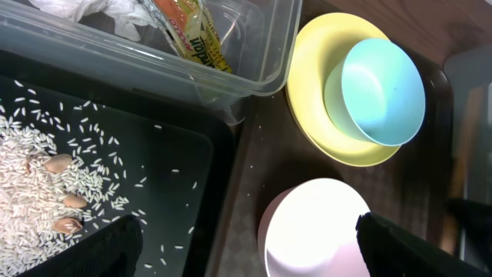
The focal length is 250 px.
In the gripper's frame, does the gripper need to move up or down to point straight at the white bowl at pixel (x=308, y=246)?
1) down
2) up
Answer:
1) down
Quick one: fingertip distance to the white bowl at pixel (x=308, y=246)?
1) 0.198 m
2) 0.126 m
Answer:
1) 0.198 m
